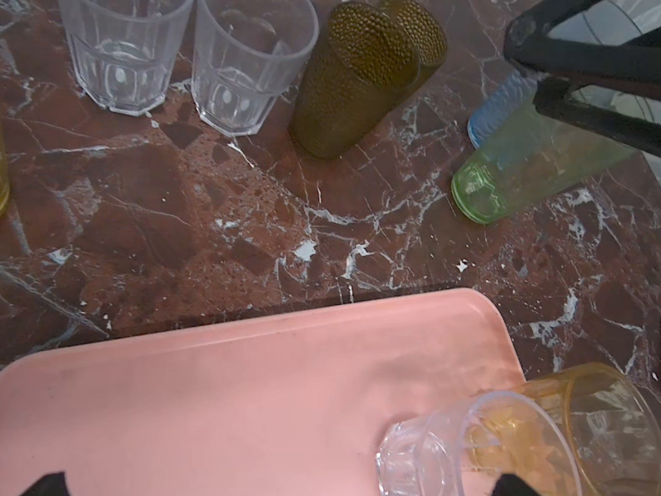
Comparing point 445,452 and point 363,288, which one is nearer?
point 445,452

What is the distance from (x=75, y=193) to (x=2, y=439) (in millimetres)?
145

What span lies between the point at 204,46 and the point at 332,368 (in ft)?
0.74

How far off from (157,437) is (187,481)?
2.9 centimetres

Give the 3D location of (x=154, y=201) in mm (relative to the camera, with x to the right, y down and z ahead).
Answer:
(-128, -31, 291)

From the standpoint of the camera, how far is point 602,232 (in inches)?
20.64

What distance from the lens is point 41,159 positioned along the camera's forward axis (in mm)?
265

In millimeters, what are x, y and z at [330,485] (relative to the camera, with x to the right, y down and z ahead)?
(-1, 144, 268)

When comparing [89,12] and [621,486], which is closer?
[89,12]

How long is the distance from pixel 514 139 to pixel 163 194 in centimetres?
29.1

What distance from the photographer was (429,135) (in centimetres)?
45.5

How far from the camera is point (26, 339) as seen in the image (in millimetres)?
223

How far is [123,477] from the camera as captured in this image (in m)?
0.22

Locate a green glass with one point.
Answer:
(524, 163)

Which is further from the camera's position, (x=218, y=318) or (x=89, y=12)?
(x=218, y=318)

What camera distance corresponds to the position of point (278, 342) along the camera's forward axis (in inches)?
11.38

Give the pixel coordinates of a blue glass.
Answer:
(496, 107)

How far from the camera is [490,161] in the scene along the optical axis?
0.40m

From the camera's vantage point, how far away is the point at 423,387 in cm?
33.0
